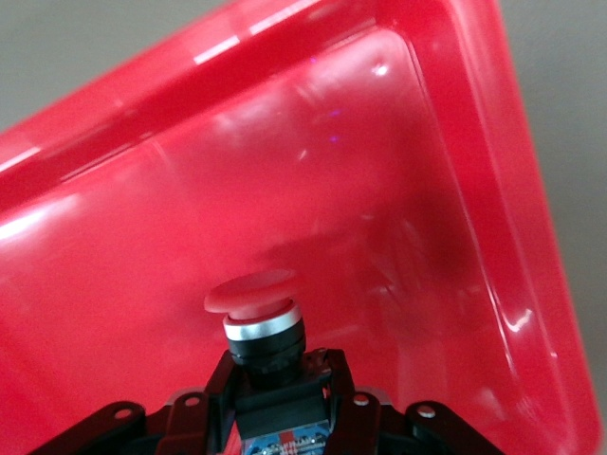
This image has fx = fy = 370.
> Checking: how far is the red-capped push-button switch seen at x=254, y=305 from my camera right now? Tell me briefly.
Roughly 0.136 m from the viewpoint.
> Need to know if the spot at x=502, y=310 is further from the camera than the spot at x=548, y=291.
yes
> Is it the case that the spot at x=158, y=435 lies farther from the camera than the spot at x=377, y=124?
no
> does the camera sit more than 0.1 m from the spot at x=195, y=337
yes
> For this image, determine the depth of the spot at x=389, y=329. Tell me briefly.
Close to 0.197 m.
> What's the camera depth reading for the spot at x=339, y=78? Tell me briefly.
Somewhere near 0.156 m.
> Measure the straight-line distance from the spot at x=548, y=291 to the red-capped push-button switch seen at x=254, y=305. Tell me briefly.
Roughly 0.129 m in a straight line.
